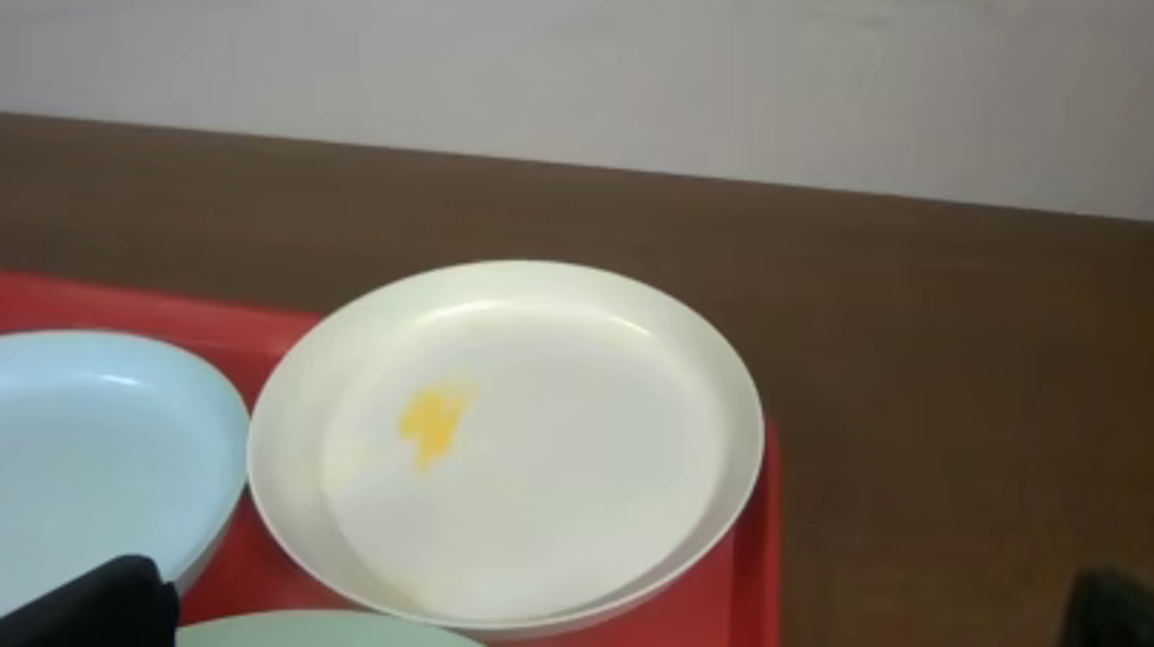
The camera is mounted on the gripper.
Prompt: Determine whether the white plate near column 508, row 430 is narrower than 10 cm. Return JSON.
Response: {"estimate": false}

